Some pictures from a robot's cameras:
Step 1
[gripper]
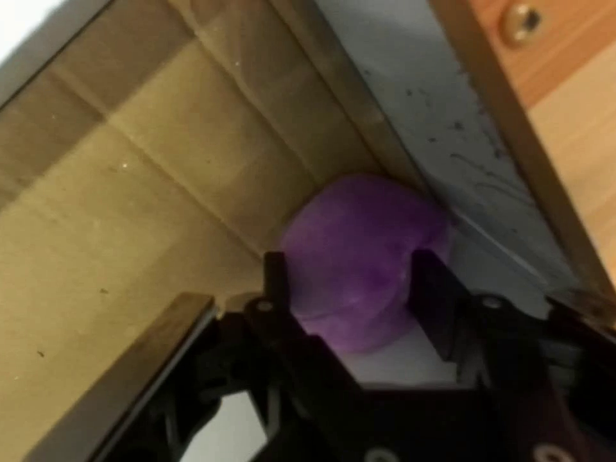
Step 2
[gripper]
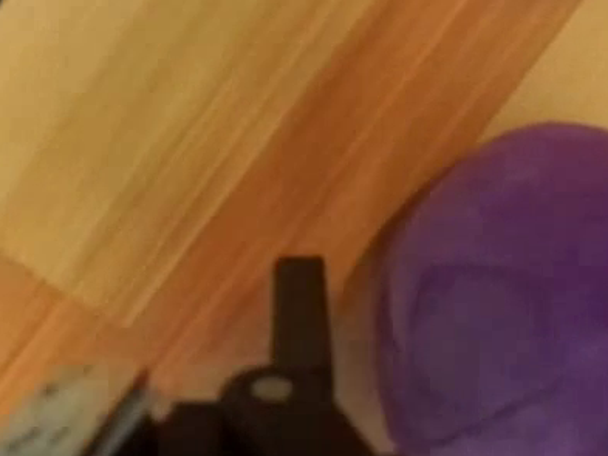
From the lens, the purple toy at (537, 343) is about 161 mm away.
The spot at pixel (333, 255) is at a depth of 190 mm.
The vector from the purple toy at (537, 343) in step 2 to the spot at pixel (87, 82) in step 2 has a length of 77 mm.
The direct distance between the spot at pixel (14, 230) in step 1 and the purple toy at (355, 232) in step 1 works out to 118 mm.
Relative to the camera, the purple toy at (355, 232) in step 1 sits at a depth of 165 mm.
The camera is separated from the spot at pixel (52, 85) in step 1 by 139 mm.
